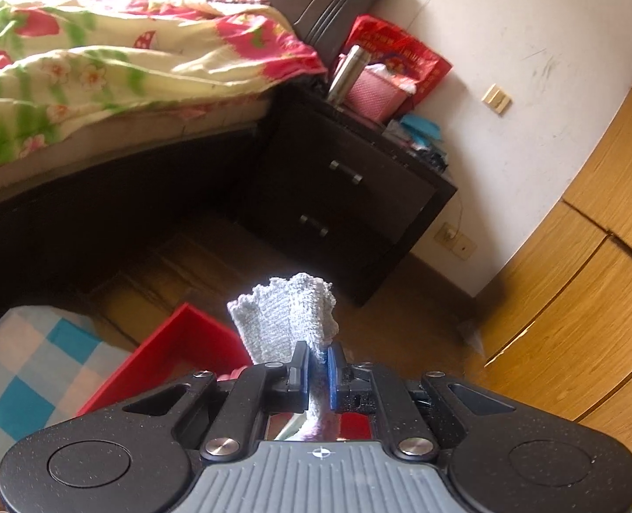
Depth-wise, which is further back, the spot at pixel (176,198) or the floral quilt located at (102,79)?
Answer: the spot at pixel (176,198)
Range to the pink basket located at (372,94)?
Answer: about 88.5 cm
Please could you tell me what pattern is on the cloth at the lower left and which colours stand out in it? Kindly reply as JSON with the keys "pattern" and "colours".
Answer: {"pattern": "checked", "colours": ["blue", "white", "beige"]}
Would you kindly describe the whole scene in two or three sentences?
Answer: A gripper holds a pale, knitted-looking piece of fabric above a red container in a bedroom. Behind it are a bed with a colourful floral cover and a dark nightstand with assorted items on top. Light wooden cabinetry stands on the right, next to a pale wall.
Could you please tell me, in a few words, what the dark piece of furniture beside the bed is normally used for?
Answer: Holding and storing bedside items
